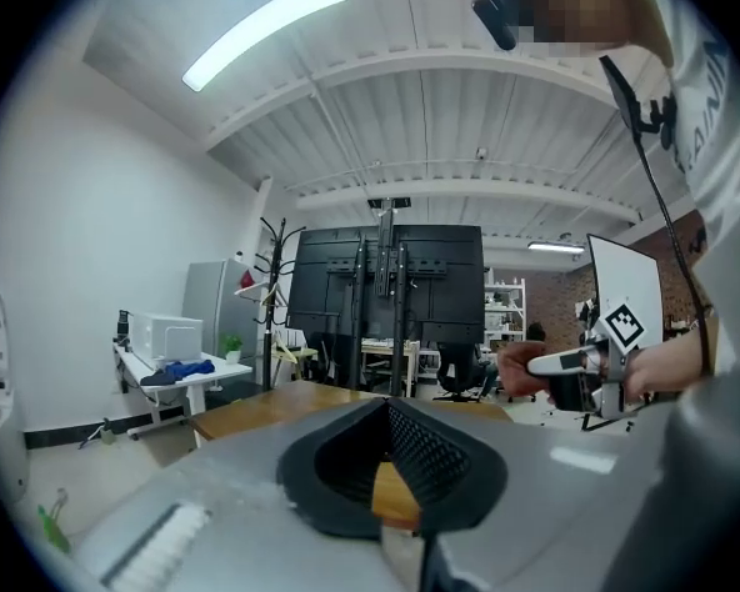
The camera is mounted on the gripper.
Operator: The spot at pixel (375, 351) vs the table at (286, 404): how much deeper into the scene is the first (meters)?
Robot: 1.86
Operator: From the camera's point of view, which is nearer: the spot at pixel (346, 196) or the spot at pixel (288, 386)?
Robot: spot at pixel (288, 386)
Operator: distance camera the spot at pixel (530, 287)
Use meters.
Robot: 3.45
Operator: From this vantage point, how far off is the spot at pixel (323, 214) (meters)?
Robot: 3.04
Operator: Verify: the spot at pixel (364, 380) has smaller depth from the camera than the spot at pixel (238, 410).
Robot: no
Operator: Determine the distance from the table at (286, 404) to the spot at pixel (288, 386). Use meters.
Robot: 0.21
